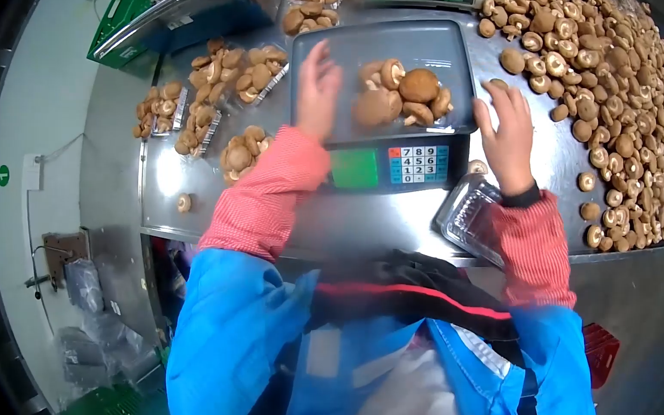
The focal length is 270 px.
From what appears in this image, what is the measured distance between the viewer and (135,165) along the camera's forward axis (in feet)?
2.414

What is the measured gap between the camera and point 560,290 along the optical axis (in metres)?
0.237

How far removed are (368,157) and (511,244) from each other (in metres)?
0.291

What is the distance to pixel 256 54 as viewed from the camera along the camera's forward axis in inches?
21.31

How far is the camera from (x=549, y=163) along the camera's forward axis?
0.443 m

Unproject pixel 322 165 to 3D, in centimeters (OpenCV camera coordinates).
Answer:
(-1.3, -5.8, 36.5)

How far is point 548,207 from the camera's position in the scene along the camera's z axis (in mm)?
241

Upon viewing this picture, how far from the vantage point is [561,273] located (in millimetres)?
237

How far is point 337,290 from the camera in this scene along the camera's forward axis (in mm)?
259

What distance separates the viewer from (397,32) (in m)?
0.388

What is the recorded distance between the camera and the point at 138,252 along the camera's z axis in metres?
0.756

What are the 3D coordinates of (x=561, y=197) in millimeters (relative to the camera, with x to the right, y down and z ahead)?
(516, -21, 432)

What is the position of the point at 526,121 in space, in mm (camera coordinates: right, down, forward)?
(237, -108, 247)
